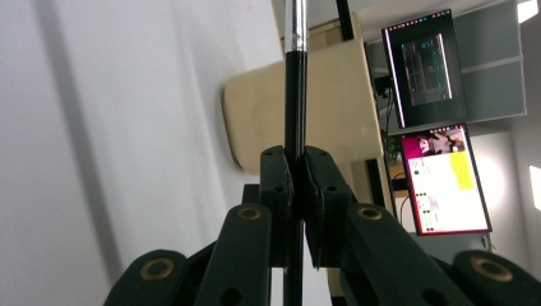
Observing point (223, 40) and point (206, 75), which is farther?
point (223, 40)

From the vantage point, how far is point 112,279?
11.2 cm

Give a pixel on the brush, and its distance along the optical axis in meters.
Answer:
(294, 96), 0.094 meters

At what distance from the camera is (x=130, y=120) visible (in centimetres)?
13.4

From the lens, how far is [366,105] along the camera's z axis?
175mm

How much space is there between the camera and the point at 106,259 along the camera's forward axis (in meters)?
0.111

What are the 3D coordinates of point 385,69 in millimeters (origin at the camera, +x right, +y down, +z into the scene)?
(808, -580, 1923)

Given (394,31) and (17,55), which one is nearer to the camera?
(17,55)

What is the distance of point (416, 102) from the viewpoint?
5.248 feet

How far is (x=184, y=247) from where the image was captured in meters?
0.153

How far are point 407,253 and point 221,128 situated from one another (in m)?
0.175

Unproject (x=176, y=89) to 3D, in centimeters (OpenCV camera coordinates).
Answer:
(-5.7, -3.9, 17.0)

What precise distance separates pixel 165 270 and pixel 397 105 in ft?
5.877

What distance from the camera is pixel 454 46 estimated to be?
1.528m

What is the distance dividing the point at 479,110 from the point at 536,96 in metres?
2.095

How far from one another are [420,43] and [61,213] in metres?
1.851

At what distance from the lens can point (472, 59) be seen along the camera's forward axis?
168.8 cm

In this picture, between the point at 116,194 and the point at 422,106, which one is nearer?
the point at 116,194
